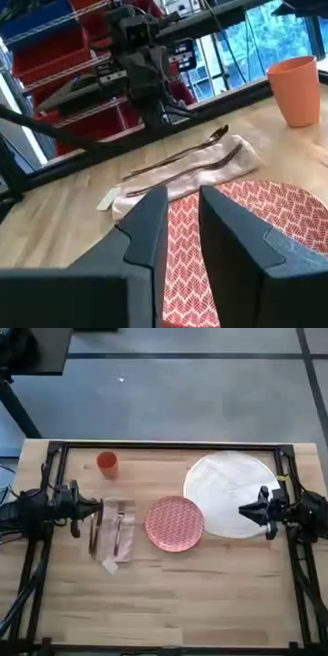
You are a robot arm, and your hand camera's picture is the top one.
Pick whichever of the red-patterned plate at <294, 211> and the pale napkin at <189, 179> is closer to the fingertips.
The red-patterned plate
